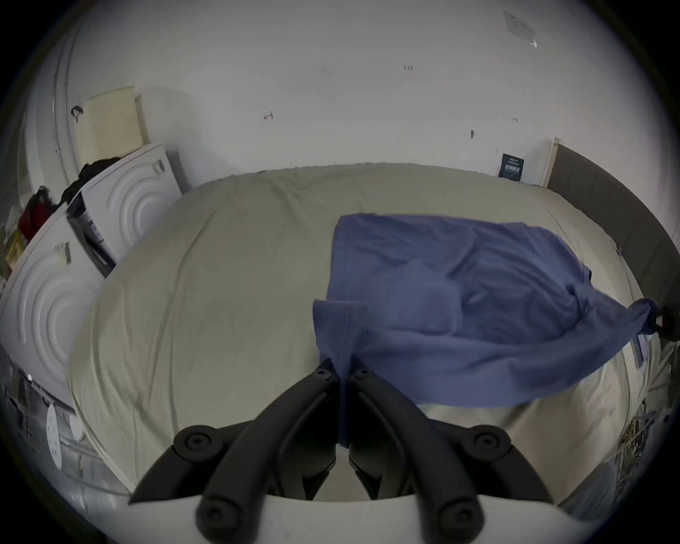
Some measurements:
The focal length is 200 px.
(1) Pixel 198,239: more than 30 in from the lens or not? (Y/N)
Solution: N
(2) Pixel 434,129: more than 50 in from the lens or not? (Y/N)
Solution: N
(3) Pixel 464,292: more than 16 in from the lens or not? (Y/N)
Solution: N
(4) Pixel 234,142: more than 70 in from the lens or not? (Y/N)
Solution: N
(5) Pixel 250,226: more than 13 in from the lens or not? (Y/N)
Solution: Y
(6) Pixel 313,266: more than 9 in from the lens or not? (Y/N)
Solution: Y
